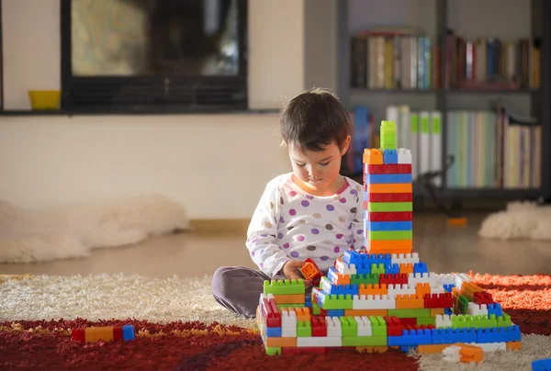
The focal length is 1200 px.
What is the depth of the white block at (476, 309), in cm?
206.1
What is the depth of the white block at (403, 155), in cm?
209.7
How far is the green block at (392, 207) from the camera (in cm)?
209.2
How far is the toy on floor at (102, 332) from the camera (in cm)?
213.1
